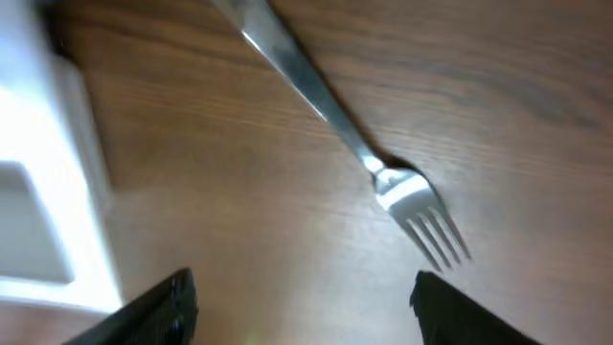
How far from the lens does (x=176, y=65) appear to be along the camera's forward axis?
132mm

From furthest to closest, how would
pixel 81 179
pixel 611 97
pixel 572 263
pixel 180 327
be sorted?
pixel 572 263
pixel 611 97
pixel 81 179
pixel 180 327

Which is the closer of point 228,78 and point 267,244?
point 228,78

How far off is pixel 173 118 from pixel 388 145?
102mm

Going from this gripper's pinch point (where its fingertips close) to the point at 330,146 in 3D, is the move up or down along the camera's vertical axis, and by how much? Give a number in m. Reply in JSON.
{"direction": "up", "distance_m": 0.047}

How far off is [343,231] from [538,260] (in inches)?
4.77

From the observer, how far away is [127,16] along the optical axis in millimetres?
122

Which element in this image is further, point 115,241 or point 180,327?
point 115,241

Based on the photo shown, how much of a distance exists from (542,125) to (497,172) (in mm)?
28

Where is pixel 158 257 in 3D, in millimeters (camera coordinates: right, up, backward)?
(-94, -56, -200)

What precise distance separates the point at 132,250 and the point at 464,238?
20.4 centimetres

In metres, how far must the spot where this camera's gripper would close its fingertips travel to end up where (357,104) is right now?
0.081

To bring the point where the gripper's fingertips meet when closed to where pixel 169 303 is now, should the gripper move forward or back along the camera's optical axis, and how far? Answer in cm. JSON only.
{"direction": "back", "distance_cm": 1.8}

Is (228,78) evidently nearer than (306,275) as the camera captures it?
Yes

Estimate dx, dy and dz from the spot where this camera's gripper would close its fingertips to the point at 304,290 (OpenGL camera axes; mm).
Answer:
(0, -47, -118)

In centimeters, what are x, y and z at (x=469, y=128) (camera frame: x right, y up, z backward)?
(7.6, 1.9, -14.2)

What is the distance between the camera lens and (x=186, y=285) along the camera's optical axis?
0.286 feet

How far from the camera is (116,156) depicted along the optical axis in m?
0.159

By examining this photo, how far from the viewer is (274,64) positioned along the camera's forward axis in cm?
12.9

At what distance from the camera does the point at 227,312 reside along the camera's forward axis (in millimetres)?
231

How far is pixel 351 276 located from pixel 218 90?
141mm

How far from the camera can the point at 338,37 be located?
0.123m

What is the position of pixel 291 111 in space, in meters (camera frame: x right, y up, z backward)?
(-0.005, 0.027, -0.141)

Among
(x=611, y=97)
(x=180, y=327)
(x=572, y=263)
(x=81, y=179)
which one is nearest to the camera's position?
(x=180, y=327)

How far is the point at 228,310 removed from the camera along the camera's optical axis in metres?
0.230

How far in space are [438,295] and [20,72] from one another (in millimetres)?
125

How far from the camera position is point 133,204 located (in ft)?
0.579
